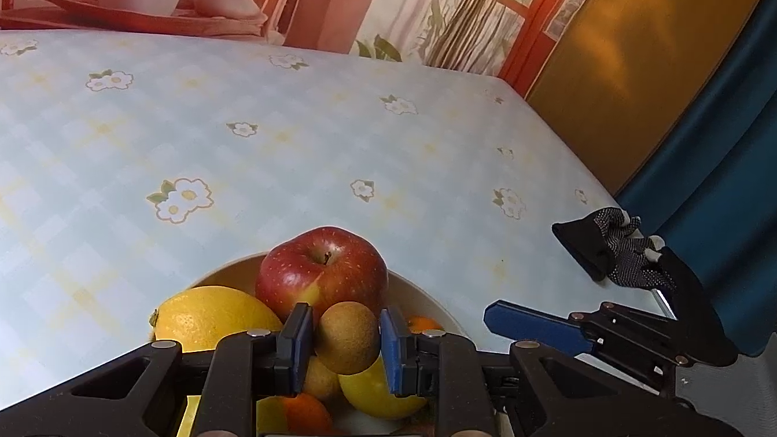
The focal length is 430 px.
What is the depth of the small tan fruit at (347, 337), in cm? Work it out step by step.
Real span ≈ 2.5 cm
Endpoints: (347, 301), (347, 374)
Span in pixels = 374 − 301 = 73 px
Depth = focal length × real span / span in pixels = 430 × 2.5 / 73 = 14.7 cm
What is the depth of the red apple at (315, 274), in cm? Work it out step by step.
Real span ≈ 6.7 cm
Endpoints: (256, 281), (386, 267)
Span in pixels = √((386 − 256)² + (281 − 267)²) = 131 px
Depth = focal length × real span / span in pixels = 430 × 6.7 / 131 = 22.0 cm
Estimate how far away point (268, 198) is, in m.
0.315
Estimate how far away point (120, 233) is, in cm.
25.1
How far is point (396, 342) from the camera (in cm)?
11.4
